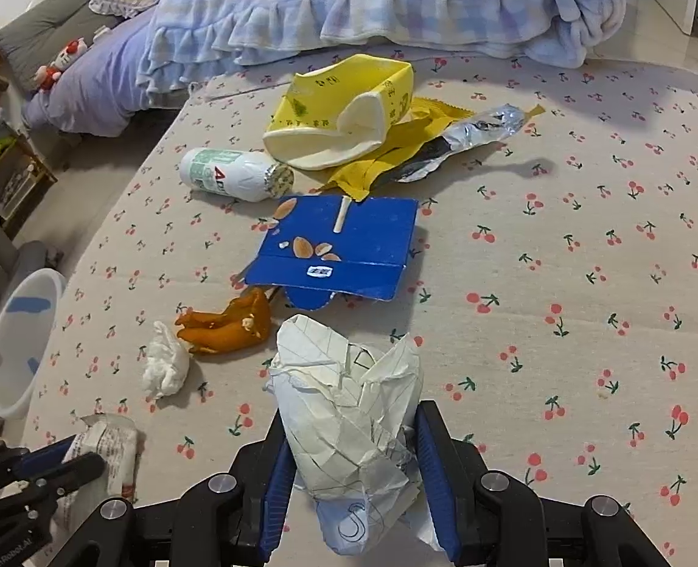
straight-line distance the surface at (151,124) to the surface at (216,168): 47.4 inches
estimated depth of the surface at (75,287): 11.7 inches
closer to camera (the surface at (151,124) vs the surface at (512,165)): The surface at (512,165)
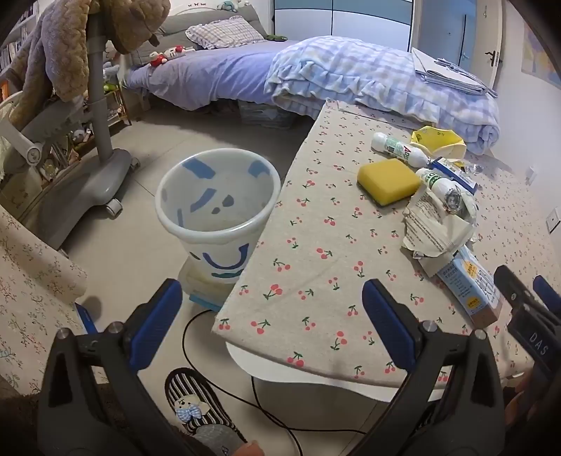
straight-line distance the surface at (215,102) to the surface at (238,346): 52.6 inches
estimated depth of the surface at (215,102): 45.3 inches
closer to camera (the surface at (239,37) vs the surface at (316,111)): The surface at (316,111)
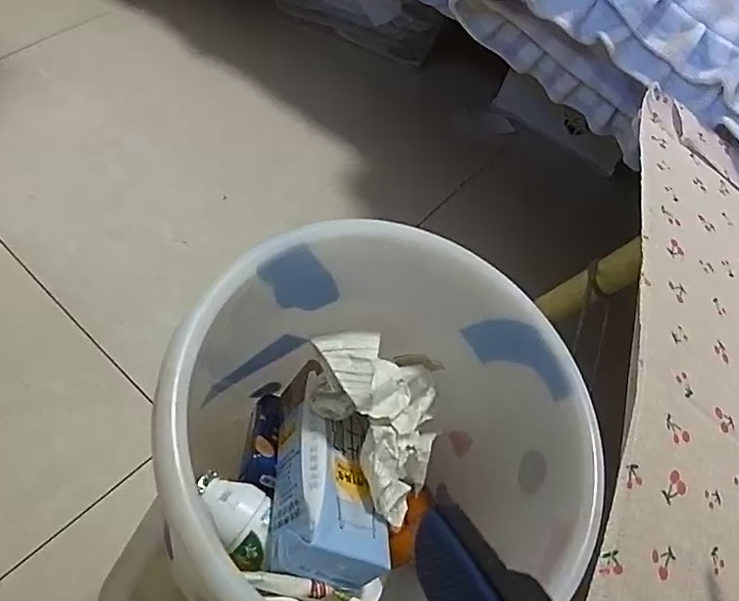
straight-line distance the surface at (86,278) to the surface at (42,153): 7.8 inches
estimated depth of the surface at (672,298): 12.2 inches
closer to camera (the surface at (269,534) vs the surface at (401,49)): The surface at (269,534)
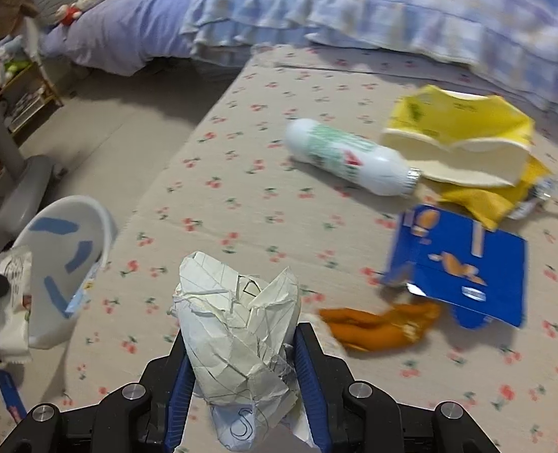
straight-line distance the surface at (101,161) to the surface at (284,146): 32.6 inches
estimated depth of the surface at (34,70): 43.6 inches
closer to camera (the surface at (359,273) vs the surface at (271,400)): The surface at (271,400)
